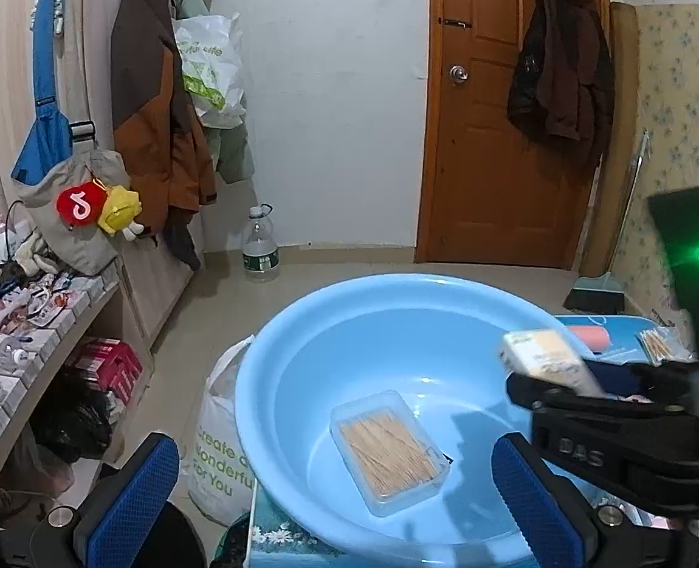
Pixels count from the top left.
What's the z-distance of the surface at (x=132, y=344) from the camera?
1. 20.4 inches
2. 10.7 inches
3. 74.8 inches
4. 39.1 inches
4
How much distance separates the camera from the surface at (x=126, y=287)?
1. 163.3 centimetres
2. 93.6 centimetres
2
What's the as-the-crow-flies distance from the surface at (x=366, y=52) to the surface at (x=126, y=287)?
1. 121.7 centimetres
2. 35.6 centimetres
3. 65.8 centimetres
1
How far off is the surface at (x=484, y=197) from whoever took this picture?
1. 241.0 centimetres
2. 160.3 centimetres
2
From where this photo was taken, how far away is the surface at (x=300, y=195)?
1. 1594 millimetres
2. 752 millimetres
1
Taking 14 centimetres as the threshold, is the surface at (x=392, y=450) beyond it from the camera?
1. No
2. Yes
2
